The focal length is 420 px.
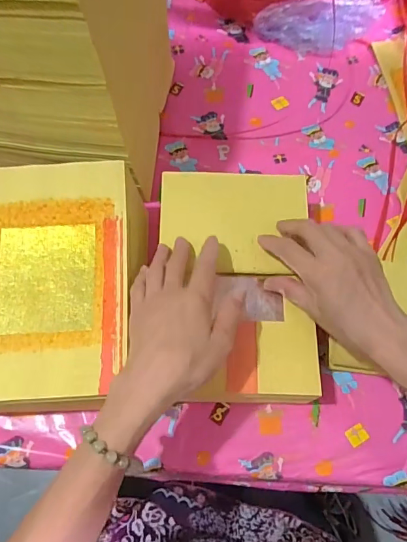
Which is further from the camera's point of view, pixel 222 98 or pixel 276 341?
pixel 222 98

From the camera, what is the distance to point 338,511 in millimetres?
885

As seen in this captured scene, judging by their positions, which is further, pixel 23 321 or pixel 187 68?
pixel 187 68

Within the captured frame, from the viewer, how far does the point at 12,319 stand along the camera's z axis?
1.242ft

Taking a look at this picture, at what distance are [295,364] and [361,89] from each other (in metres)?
0.43

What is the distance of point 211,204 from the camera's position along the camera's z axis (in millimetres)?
454

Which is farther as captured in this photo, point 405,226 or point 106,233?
point 405,226

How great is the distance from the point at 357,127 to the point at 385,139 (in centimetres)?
4.1

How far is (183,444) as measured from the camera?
41.9 centimetres

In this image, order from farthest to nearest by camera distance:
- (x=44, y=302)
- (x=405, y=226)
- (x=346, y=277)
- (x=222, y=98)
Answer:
(x=222, y=98) > (x=405, y=226) > (x=44, y=302) > (x=346, y=277)

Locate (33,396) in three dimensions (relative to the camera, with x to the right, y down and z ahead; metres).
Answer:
(-0.142, 0.105, 0.351)

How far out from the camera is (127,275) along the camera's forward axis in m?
0.40

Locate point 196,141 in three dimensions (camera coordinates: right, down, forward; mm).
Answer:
(-9, -169, 565)

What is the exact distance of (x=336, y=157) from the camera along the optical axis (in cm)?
56.2

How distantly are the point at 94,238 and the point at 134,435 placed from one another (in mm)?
203

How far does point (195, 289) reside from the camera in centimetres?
35.3

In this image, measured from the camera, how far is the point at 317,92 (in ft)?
1.98

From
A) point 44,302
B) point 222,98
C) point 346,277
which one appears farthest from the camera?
point 222,98

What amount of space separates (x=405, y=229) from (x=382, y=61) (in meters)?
0.27

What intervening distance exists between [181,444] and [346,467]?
0.556 ft

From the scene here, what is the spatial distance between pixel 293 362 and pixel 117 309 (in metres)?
0.17

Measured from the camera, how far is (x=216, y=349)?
1.052 feet

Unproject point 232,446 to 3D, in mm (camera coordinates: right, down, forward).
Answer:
(30, 177, 418)
